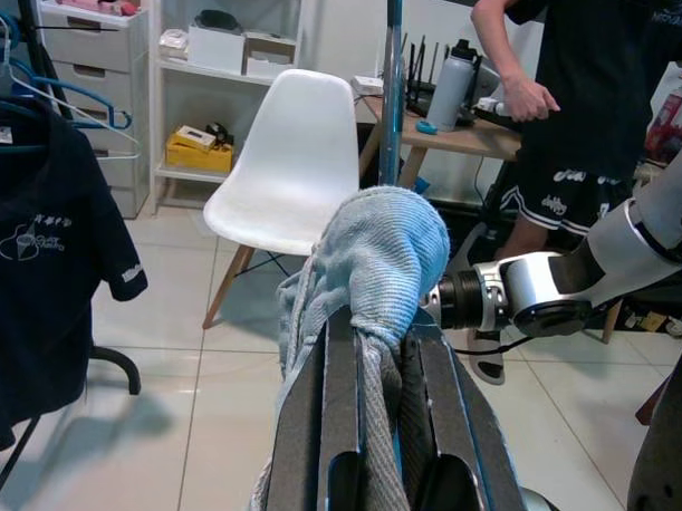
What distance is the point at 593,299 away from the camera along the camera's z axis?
36.7 centimetres

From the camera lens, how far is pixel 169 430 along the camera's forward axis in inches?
42.41

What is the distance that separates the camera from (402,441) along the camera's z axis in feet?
0.253

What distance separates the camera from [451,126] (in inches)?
46.95

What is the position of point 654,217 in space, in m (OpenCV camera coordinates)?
(0.222, -0.027, 0.314)

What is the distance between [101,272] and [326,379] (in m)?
0.842

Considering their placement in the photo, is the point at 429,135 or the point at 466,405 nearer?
the point at 466,405

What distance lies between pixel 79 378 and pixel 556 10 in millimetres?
1306

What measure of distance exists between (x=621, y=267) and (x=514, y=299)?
0.087 meters

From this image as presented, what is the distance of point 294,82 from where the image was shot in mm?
1269

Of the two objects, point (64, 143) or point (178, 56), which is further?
point (178, 56)

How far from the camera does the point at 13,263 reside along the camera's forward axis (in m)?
0.680

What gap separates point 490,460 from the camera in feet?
0.217

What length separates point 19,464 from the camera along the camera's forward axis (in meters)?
0.940

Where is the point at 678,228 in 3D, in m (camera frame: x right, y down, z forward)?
(0.231, -0.019, 0.303)

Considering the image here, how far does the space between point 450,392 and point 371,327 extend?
1.8cm

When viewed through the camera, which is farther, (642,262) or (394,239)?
(642,262)

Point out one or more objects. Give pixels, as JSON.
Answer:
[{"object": "white chair", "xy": [289, 156]}, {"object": "person", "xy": [574, 89]}]
